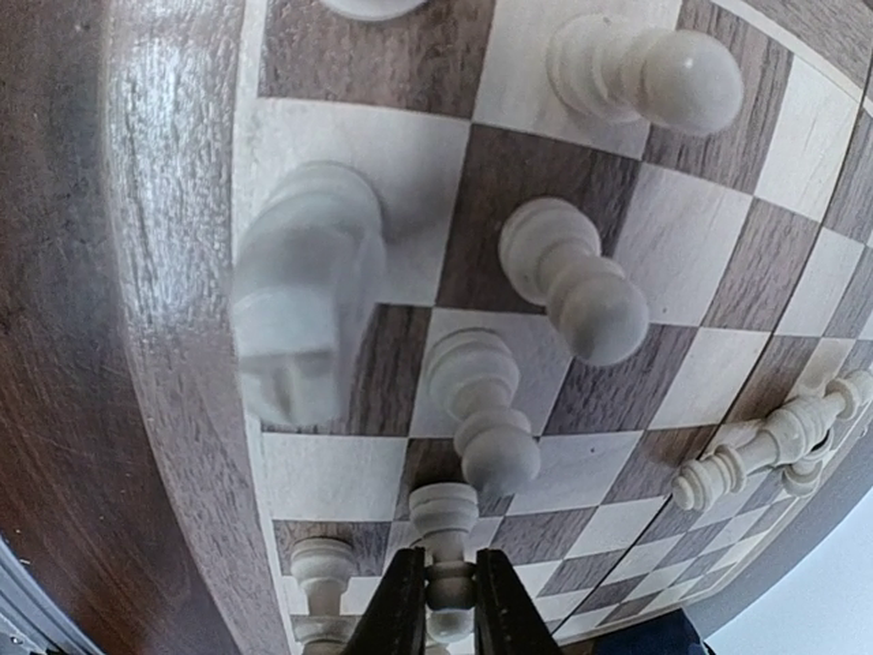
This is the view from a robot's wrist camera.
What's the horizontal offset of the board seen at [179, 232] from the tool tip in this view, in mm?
Left: 42 millimetres.
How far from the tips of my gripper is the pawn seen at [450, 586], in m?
0.012 metres.
